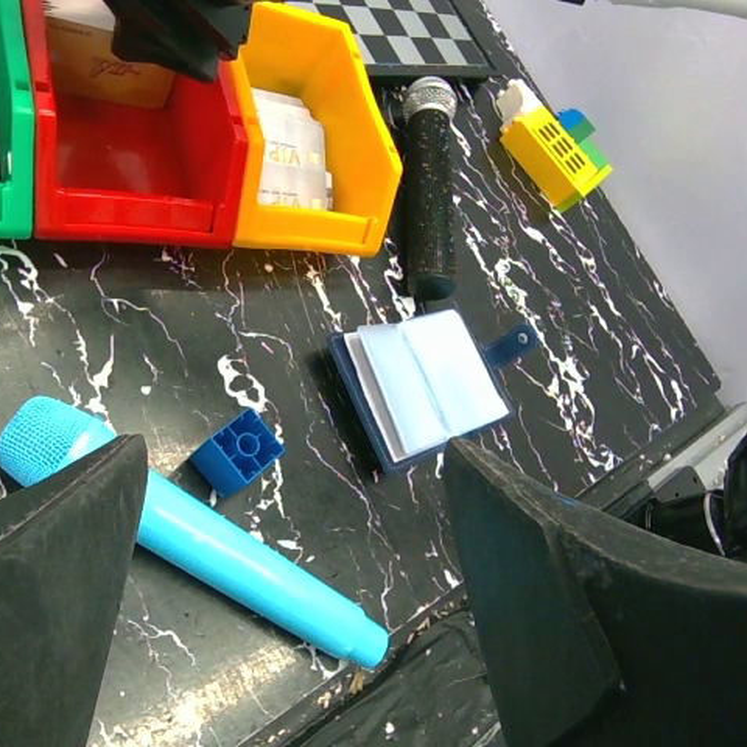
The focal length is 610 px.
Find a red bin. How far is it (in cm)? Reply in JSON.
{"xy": [123, 171], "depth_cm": 40.9}
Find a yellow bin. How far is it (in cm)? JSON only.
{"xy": [301, 53], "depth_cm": 46.8}
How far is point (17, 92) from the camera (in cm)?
30.7
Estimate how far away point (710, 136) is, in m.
0.648
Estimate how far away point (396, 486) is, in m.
0.421
